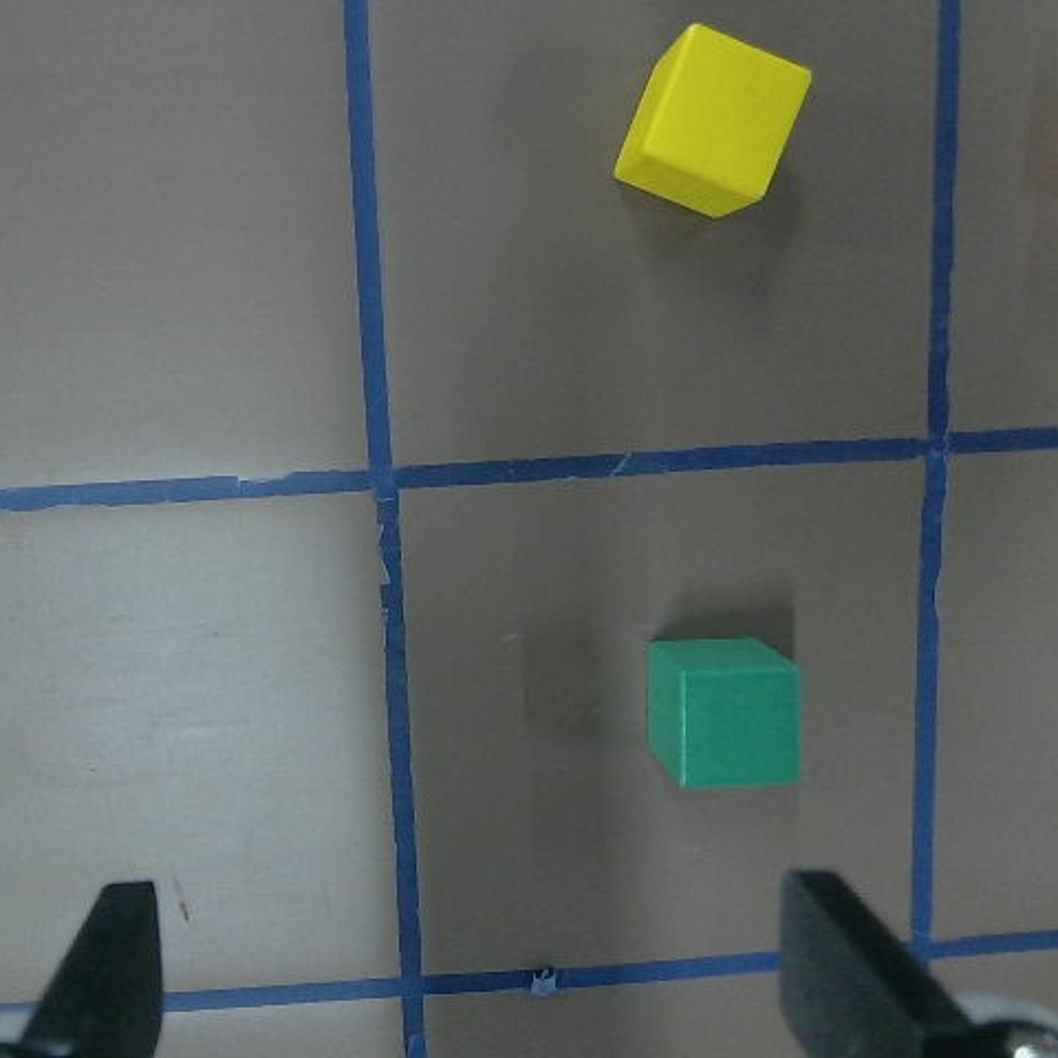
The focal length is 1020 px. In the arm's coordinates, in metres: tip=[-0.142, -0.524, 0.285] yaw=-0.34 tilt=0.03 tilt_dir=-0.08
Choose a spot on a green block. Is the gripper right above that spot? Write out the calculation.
Green block: pixel (728, 710)
Where the gripper would land: (395, 594)
Gap right in the picture ≈ 0.131 m
Gap up in the picture ≈ -0.043 m
Picture right, in the arm's axes = (cos(yaw), sin(yaw)) = (cos(-0.34), sin(-0.34)) = (0.943, -0.333)
Picture up, in the arm's axes = (-sin(yaw), cos(yaw)) = (0.333, 0.943)
Move = gap right · picture right + gap up · picture up = 0.131 · (0.943, -0.333) + (-0.043) · (0.333, 0.943) = (0.109, -0.084) m
New position = tip + move = (-0.142, -0.524) + (0.109, -0.084) = (-0.033, -0.608) m
Distance to move = √(0.109² + (-0.084)²) = 0.138 m
Lined up (within 0.02 m)? 0.138 ≥ 0.02, so no
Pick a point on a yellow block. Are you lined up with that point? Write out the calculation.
Yellow block: pixel (713, 115)
Where the gripper would land: (395, 594)
Gap right in the picture ≈ 0.120 m
Gap up in the picture ≈ 0.185 m
Picture right, in the arm's axes = (cos(yaw), sin(yaw)) = (cos(-0.34), sin(-0.34)) = (0.943, -0.333)
Picture up, in the arm's axes = (-sin(yaw), cos(yaw)) = (0.333, 0.943)
Move = gap right · picture right + gap up · picture up = 0.120 · (0.943, -0.333) + 0.185 · (0.333, 0.943) = (0.175, 0.134) m
New position = tip + move = (-0.142, -0.524) + (0.175, 0.134) = (0.033, -0.390) m
Distance to move = √(0.175² + 0.134²) = 0.220 m
Lined up (within 0.02 m)? 0.220 ≥ 0.02, so no
